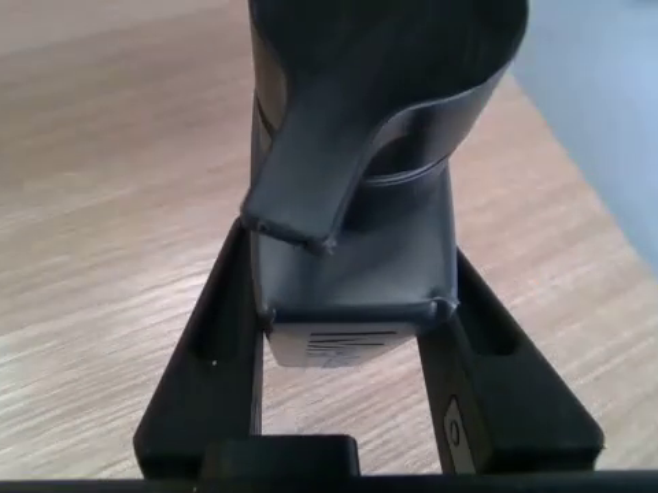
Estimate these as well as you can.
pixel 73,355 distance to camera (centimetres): 18.8
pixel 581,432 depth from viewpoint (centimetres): 6.9
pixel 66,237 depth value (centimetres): 20.5
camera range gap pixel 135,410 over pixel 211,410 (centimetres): 11.7
